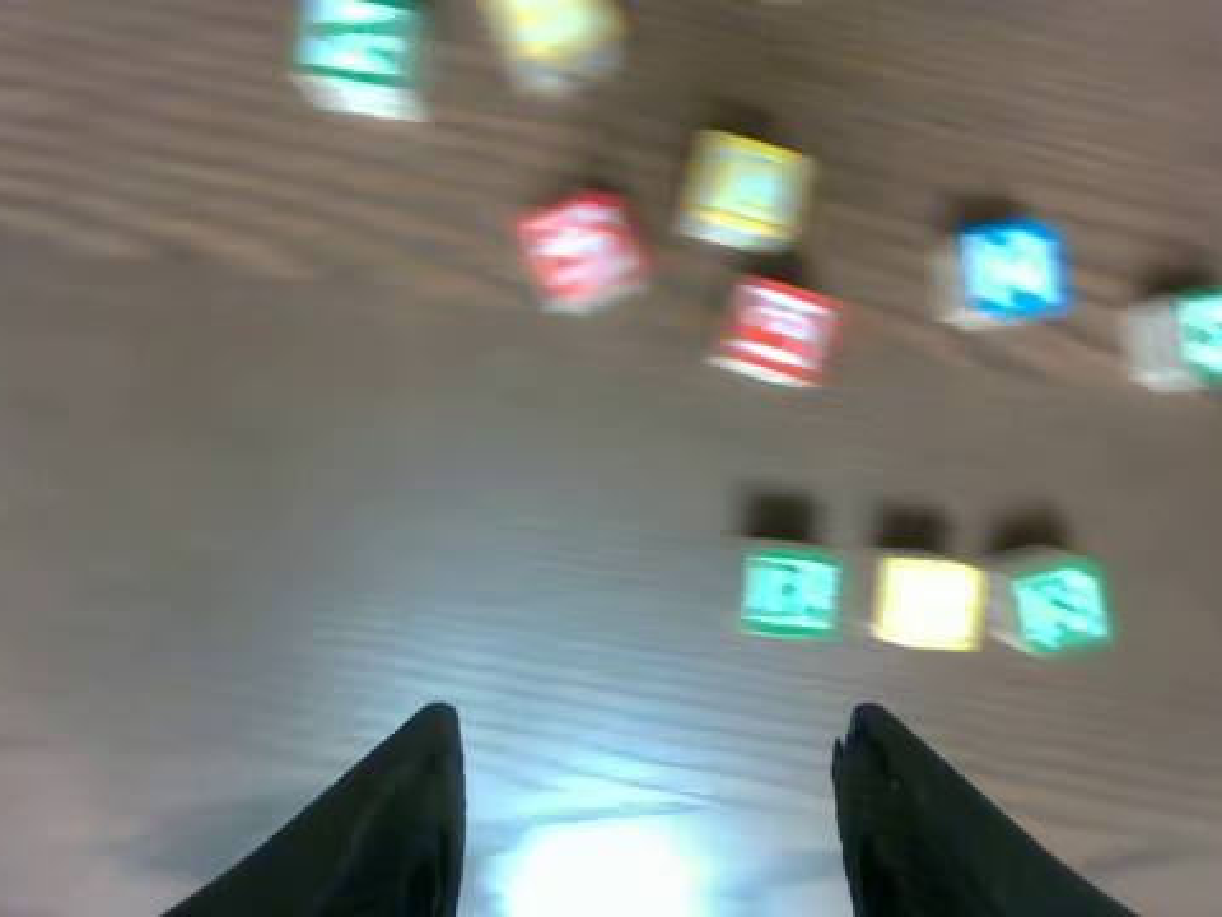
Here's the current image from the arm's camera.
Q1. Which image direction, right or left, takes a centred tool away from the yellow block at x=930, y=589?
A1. Left.

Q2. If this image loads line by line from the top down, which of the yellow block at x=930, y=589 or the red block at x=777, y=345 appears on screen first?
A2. The red block.

